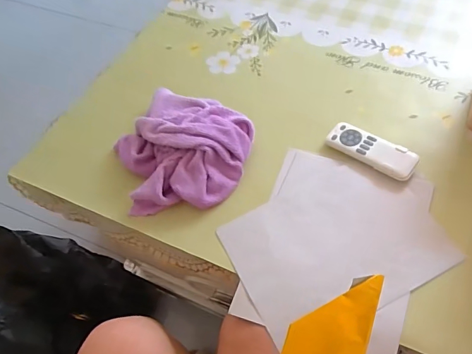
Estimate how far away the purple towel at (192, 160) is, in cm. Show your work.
Endpoints: (113, 149), (251, 149)
Actual size ≈ 18.9 cm
Size in pixels = 251 − 113 = 138 px
Focal length ≈ 410 px
Distance = focal length × actual size ÷ size in pixels = 410 × 18.9 ÷ 138 = 56.2 cm
